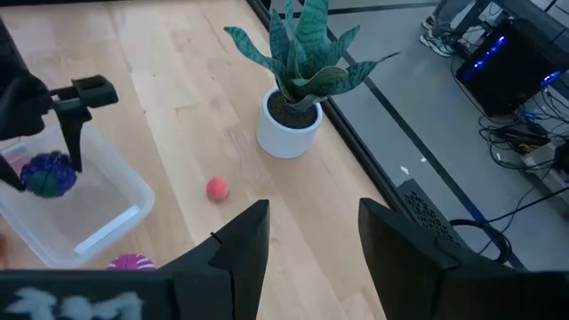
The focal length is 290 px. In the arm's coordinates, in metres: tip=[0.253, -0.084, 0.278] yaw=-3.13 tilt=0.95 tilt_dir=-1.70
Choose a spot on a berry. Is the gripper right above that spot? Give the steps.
Berry: at (49, 173)
Where the gripper would land: (247, 304)
Error right in the picture ≈ -0.227 m
Error up in the picture ≈ 0.109 m
Picture right, in the arm's axes = (cos(yaw), sin(yaw)) = (cos(-3.13), sin(-3.13)) = (-1.000, -0.012)
Picture up, in the arm's axes = (-sin(yaw), cos(yaw)) = (0.012, -1.000)
Move = error right × picture right + error up × picture up = -0.227 × (-1.000, -0.012) + 0.109 × (0.012, -1.000) = (0.228, -0.106) m
Target = tip + move = (0.253, -0.084) + (0.228, -0.106) = (0.481, -0.190) m
Distance to move = √(0.228² + (-0.106)²) = 0.251 m
Lined up (within 0.02 m)? 0.251 ≥ 0.02, so no
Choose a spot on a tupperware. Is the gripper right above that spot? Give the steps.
Tupperware: at (84, 209)
Where the gripper would land: (247, 304)
Error right in the picture ≈ -0.216 m
Error up in the picture ≈ 0.102 m
Picture right, in the arm's axes = (cos(yaw), sin(yaw)) = (cos(-3.13), sin(-3.13)) = (-1.000, -0.012)
Picture up, in the arm's axes = (-sin(yaw), cos(yaw)) = (0.012, -1.000)
Move = error right × picture right + error up × picture up = -0.216 × (-1.000, -0.012) + 0.102 × (0.012, -1.000) = (0.217, -0.099) m
Target = tip + move = (0.253, -0.084) + (0.217, -0.099) = (0.470, -0.183) m
Distance to move = √(0.217² + (-0.099)²) = 0.239 m
Lined up (within 0.02 m)? 0.239 ≥ 0.02, so no
